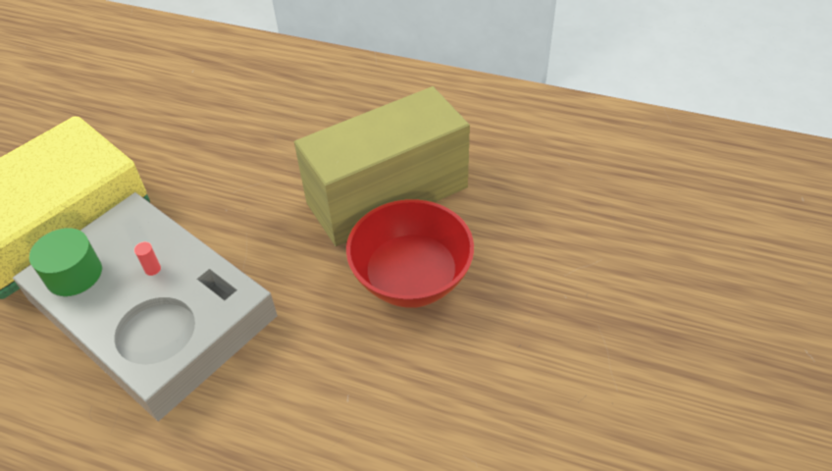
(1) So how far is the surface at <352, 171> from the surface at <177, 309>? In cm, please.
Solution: 10 cm
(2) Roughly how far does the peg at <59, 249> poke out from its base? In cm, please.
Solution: 2 cm
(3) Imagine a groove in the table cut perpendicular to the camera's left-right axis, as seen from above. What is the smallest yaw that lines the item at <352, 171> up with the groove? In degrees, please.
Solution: 62°
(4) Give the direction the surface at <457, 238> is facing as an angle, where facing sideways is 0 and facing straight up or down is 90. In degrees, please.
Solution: 24°
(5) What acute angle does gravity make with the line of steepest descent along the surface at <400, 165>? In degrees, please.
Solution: 0°
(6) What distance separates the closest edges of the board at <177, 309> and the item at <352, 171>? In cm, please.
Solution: 5 cm
